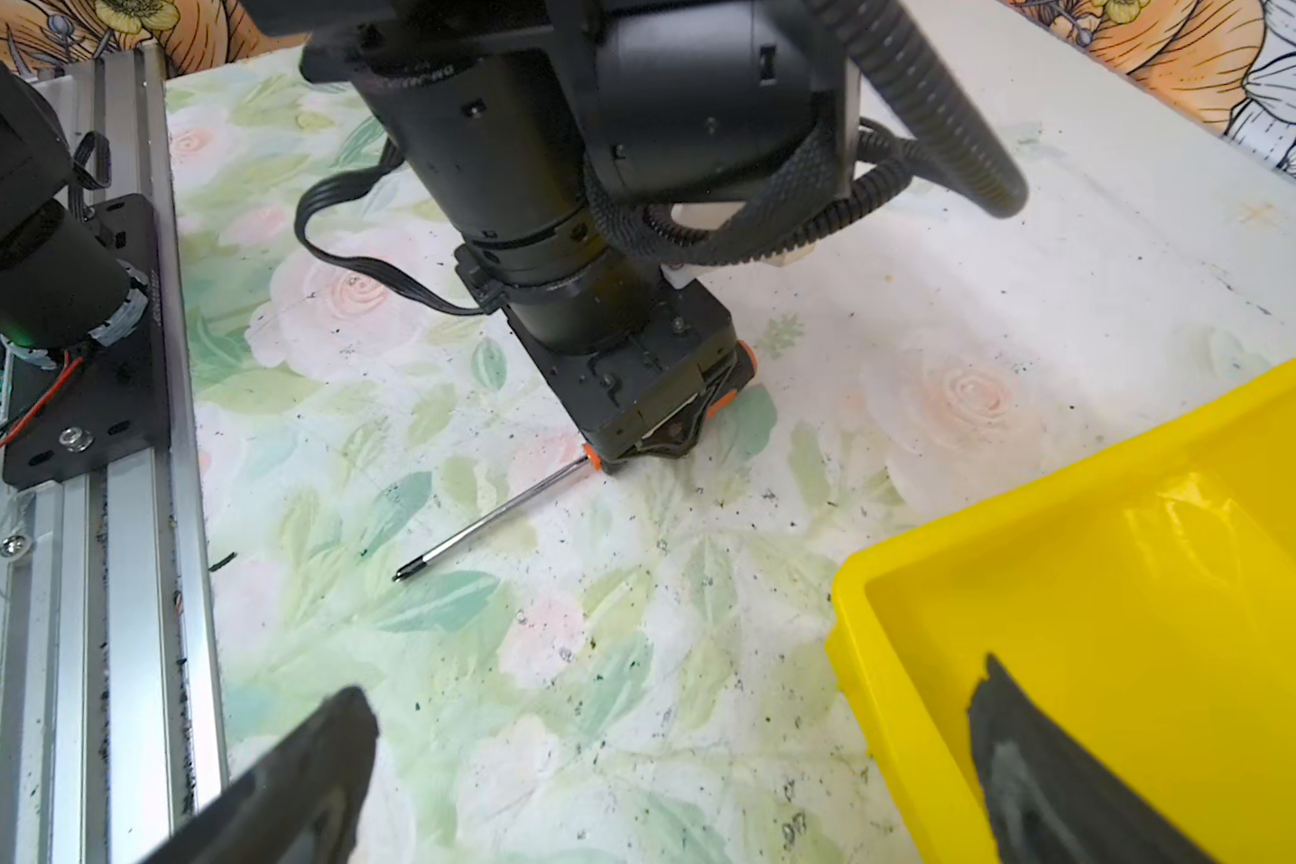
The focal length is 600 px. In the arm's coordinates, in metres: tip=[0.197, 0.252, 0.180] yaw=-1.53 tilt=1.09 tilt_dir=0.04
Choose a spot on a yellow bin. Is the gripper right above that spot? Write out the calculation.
Yellow bin: at (1263, 599)
Spot straight below the gripper: (671, 784)
Error right in the image ≈ 0.267 m
Error up in the image ≈ 0.062 m
Image right, in the arm's axes = (cos(yaw), sin(yaw)) = (cos(-1.53), sin(-1.53)) = (0.041, -0.999)
Image up, in the arm's axes = (-sin(yaw), cos(yaw)) = (0.999, 0.041)
Move = error right × image right + error up × image up = 0.267 × (0.041, -0.999) + 0.062 × (0.999, 0.041) = (0.073, -0.264) m
New position = tip + move = (0.197, 0.252) + (0.073, -0.264) = (0.270, -0.012) m
Length of the move = √(0.073² + (-0.264)²) = 0.274 m
Lined up (within 0.02 m)? 0.274 ≥ 0.02, so no
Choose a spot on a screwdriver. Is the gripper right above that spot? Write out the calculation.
Screwdriver: at (415, 564)
Spot straight below the gripper: (671, 784)
Error right in the image ≈ -0.117 m
Error up in the image ≈ 0.080 m
Image right, in the arm's axes = (cos(yaw), sin(yaw)) = (cos(-1.53), sin(-1.53)) = (0.041, -0.999)
Image up, in the arm's axes = (-sin(yaw), cos(yaw)) = (0.999, 0.041)
Move = error right × image right + error up × image up = -0.117 × (0.041, -0.999) + 0.080 × (0.999, 0.041) = (0.075, 0.120) m
New position = tip + move = (0.197, 0.252) + (0.075, 0.120) = (0.272, 0.372) m
Length of the move = √(0.075² + 0.120²) = 0.142 m
Lined up (within 0.02 m)? 0.142 ≥ 0.02, so no
